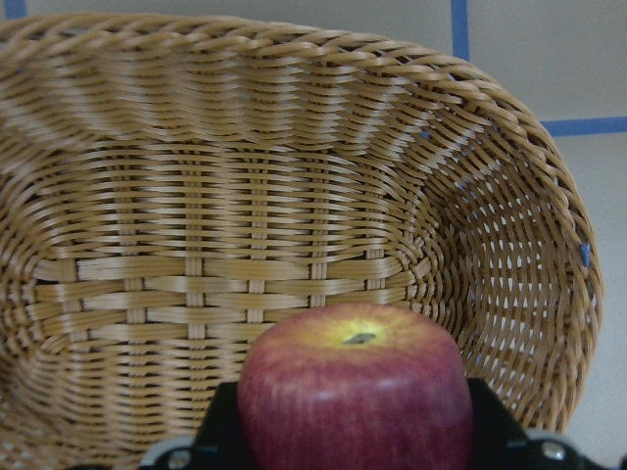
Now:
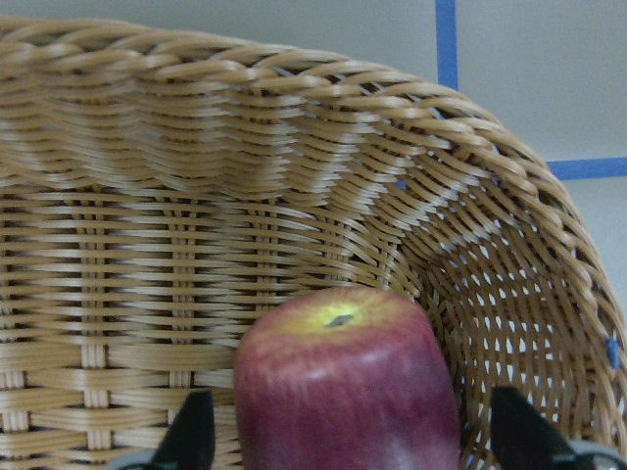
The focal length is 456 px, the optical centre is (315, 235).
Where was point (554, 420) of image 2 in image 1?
[544, 316]
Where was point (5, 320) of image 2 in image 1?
[130, 239]
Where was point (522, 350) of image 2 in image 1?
[519, 264]
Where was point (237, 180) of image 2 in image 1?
[300, 134]
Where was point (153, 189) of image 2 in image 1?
[236, 142]
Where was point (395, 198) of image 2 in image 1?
[420, 146]
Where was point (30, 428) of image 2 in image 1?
[146, 320]
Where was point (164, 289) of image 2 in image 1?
[245, 217]
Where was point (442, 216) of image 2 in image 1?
[456, 160]
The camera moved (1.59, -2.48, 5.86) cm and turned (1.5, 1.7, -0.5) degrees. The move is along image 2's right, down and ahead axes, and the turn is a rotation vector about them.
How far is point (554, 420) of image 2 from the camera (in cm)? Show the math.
In image 1: (544, 316)
Lens distortion: small
Without the rotation = (544, 316) rotated by (-1.5, -1.7, 0.5) degrees = (528, 329)
Parallax in y = 329 − 420 = -91 px
Pixels from centre = 329 − 235 = 94 px
Depth = (focal length × move down − pixels from centre × move ahead) ÷ parallax = (456 × (-2.48) − 94 × 5.86) ÷ (-91) = (-1130.88 − 550.84) ÷ (-91) = -1681.72 ÷ (-91) = 18.5 cm
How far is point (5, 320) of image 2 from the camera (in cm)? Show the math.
In image 1: (130, 239)
Lens distortion: small
Without the rotation = (130, 239) rotated by (-1.5, -1.7, 0.5) degrees = (114, 249)
Parallax in x = 114 − 5 = 109 px
Pixels from centre = 114 − 315 = -201 px
Depth = (focal length × move right − pixels from centre × move ahead) ÷ parallax = (456 × 1.59 − (-201) × 5.86) ÷ 109 = (725.04 − (-1177.86)) ÷ 109 = 1902.9 ÷ 109 = 17.5 cm
